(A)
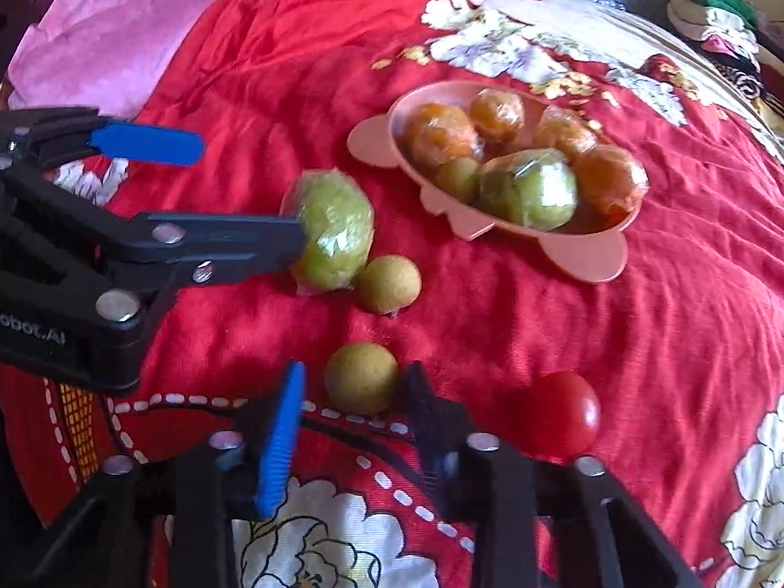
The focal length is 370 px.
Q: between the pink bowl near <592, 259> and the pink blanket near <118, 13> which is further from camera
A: the pink blanket
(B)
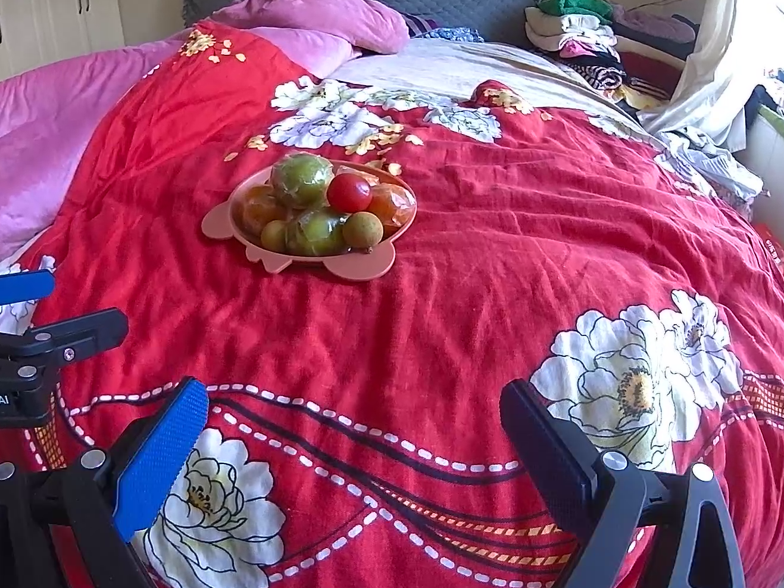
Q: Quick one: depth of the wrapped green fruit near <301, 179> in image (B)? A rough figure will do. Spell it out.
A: twenty-five centimetres
